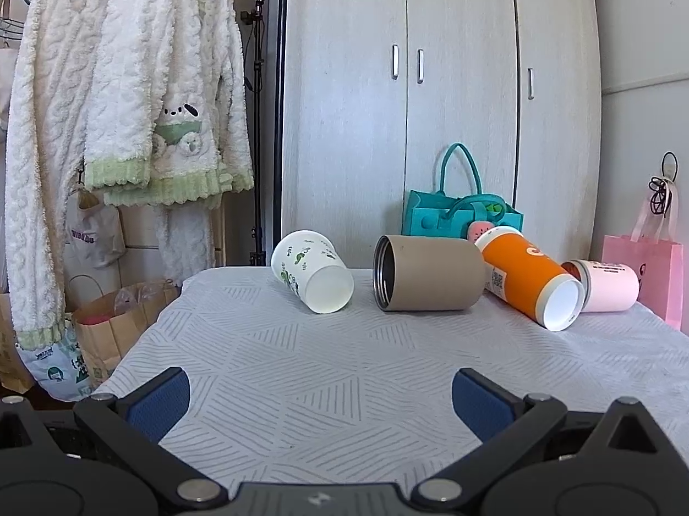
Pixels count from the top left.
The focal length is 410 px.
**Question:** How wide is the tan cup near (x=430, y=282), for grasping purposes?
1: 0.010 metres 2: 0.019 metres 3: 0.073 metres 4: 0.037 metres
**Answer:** 3

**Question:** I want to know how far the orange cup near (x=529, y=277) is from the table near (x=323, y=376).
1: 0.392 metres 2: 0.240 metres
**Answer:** 2

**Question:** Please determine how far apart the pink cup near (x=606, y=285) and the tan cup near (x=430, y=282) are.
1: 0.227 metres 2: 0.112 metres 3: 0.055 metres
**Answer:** 1

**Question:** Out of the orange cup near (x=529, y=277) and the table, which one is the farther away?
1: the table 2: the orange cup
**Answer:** 2

